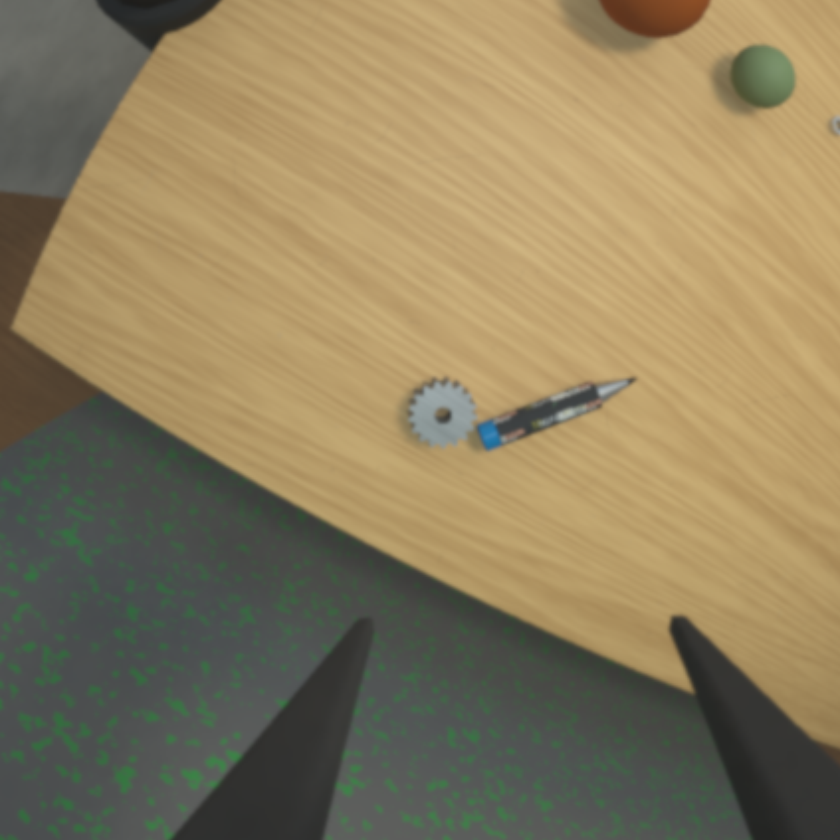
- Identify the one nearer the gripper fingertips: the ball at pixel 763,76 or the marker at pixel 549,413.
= marker
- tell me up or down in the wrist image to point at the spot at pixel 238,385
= up
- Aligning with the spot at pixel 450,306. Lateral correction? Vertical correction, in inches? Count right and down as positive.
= [-1.2, -2.2]
